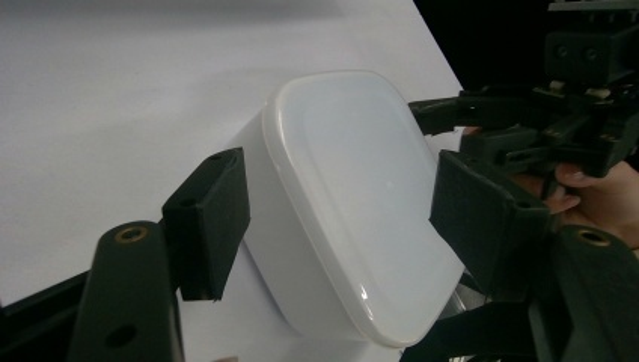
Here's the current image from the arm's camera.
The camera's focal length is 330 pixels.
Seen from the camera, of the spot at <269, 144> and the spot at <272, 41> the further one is the spot at <272, 41>.
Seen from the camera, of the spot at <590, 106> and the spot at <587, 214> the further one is the spot at <587, 214>.
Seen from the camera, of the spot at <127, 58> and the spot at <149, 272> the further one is the spot at <127, 58>.
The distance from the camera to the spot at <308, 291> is 14.3 centimetres.
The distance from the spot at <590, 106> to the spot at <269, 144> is 20.0 centimetres.
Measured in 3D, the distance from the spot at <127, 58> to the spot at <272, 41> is 10.9 centimetres.
